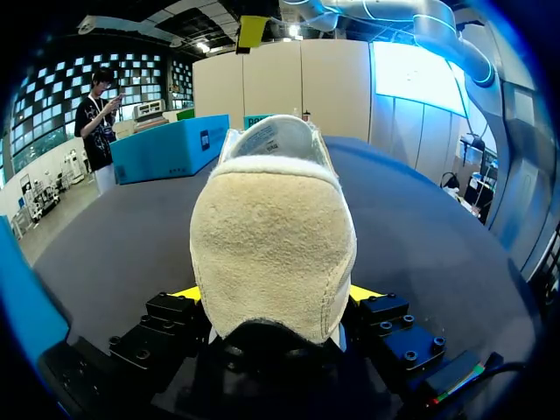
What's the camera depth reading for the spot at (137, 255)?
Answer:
178 millimetres
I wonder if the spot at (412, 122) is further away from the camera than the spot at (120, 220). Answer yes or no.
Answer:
yes
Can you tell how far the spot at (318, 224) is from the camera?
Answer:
60 millimetres
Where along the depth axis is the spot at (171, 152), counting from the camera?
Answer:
377 millimetres
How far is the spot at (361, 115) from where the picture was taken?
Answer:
1775 millimetres
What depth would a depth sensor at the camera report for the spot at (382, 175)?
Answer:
393 millimetres
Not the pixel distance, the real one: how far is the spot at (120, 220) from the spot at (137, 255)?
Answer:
138 millimetres
